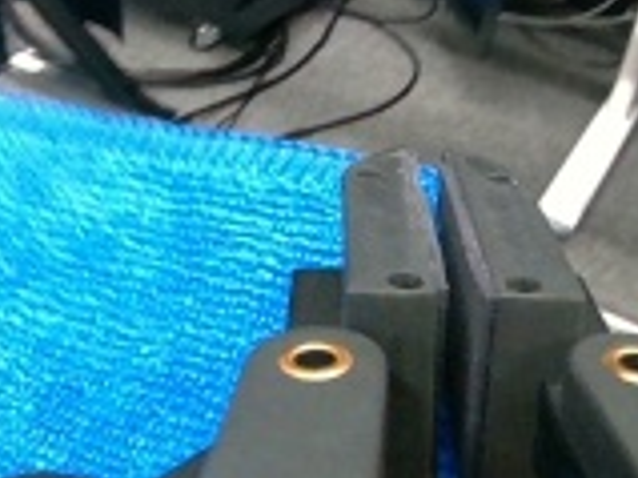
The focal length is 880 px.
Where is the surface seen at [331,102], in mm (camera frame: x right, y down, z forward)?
(24, -248, 1573)

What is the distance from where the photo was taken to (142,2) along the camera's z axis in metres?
1.77

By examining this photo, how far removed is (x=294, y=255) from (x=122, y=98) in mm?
1374

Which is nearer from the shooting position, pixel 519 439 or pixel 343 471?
pixel 343 471

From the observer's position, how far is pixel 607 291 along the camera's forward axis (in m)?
1.26

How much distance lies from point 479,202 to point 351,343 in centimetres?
3.1

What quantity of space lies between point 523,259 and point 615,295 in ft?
4.09

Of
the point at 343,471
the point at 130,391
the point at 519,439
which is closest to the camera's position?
the point at 343,471

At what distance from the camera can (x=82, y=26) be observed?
1.36 metres

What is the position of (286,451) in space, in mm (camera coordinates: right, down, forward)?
(-2, 15, 62)

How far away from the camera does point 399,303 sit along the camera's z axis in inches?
3.13

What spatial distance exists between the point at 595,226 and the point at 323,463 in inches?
54.10

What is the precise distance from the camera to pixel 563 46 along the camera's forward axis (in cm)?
177.5

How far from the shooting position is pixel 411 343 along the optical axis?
0.264 ft

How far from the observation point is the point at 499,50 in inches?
68.60

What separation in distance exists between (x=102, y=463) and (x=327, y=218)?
5.5 centimetres

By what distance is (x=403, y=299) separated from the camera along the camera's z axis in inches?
3.13

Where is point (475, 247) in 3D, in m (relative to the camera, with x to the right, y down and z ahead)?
(0.016, 0.001, 0.088)

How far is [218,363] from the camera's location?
0.14 metres

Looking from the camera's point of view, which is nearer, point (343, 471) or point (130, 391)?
point (343, 471)

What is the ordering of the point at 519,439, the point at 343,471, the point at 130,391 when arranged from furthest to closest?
the point at 130,391 → the point at 519,439 → the point at 343,471

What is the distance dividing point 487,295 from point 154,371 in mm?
81
